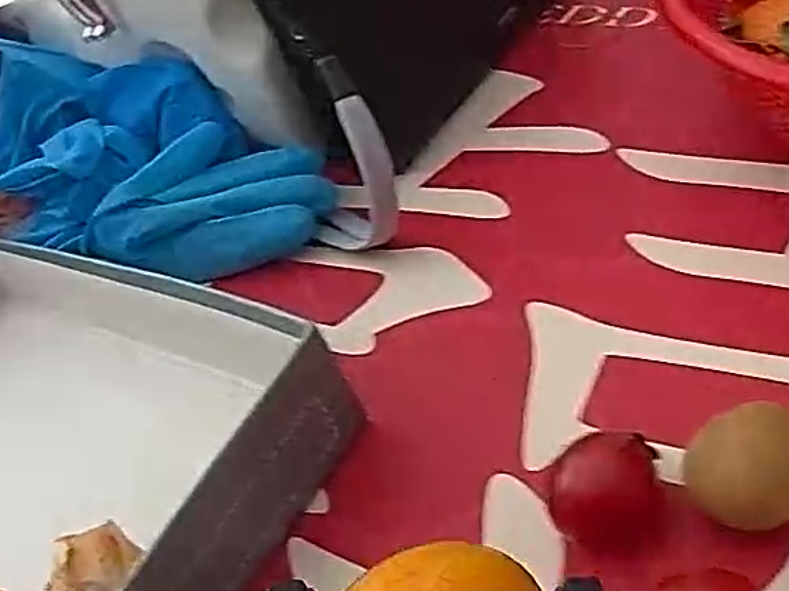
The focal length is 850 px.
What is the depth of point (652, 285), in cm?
22.1
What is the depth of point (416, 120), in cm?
29.0
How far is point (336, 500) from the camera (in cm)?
20.9
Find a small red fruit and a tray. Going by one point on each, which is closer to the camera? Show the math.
Small red fruit: pixel (605, 496), depth ≈ 16.5 cm
Tray: pixel (37, 395), depth ≈ 27.7 cm
Compare the depths: 16.5 < 27.7
Closer to the camera: small red fruit
